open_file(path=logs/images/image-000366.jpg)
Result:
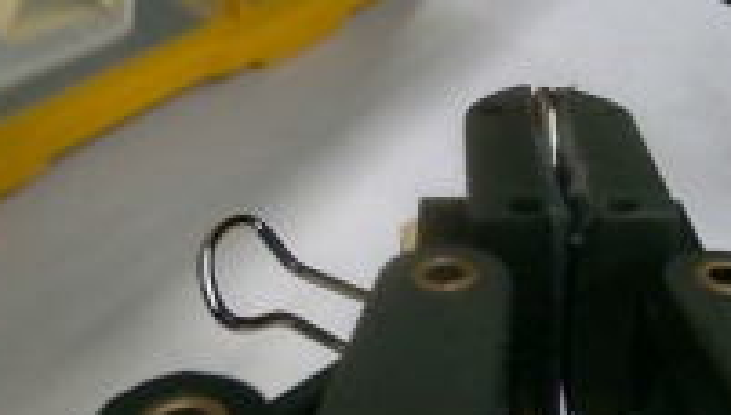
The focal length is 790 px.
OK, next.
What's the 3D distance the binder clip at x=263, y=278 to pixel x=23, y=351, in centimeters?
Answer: 7.7 cm
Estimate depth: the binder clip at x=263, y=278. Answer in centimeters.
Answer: 28.9 cm
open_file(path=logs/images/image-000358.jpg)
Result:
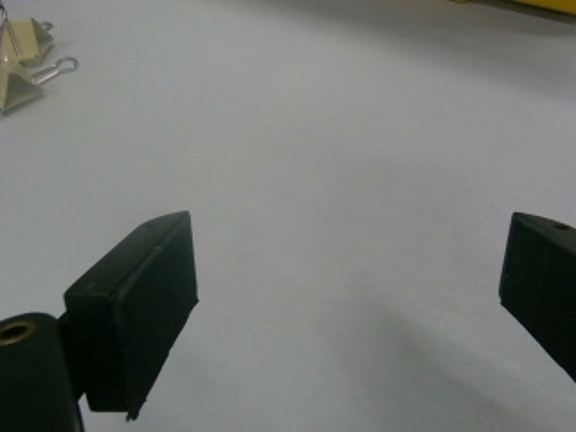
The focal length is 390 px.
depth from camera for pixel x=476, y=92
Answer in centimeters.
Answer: 19.7 cm
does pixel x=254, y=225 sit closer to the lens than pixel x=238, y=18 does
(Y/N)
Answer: Y
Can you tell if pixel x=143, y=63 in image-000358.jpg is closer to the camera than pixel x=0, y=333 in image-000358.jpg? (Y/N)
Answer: N
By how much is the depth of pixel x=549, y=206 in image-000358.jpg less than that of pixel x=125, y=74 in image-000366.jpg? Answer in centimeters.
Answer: 16.2 cm
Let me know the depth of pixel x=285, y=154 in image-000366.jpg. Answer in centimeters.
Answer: 33.6 cm
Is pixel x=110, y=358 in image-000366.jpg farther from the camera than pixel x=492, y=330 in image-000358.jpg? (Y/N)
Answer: Y
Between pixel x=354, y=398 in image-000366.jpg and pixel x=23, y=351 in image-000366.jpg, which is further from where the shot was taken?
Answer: pixel x=23, y=351 in image-000366.jpg
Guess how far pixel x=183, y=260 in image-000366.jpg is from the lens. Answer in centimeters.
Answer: 28.9 cm
